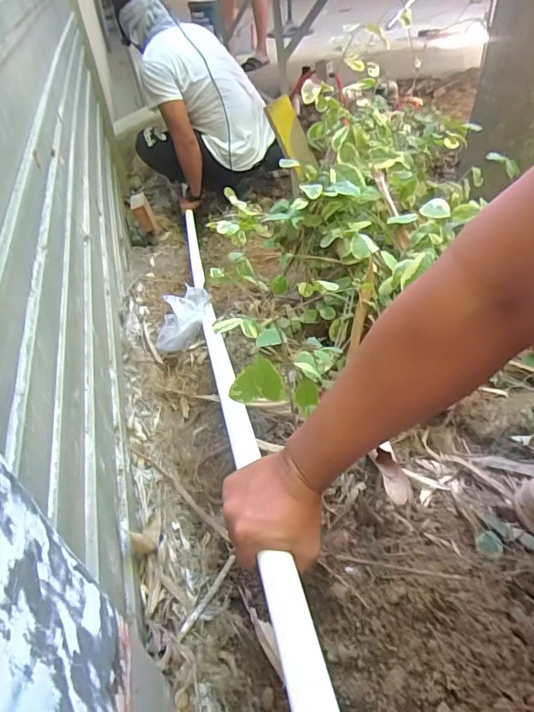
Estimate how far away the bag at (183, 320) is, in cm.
95.8
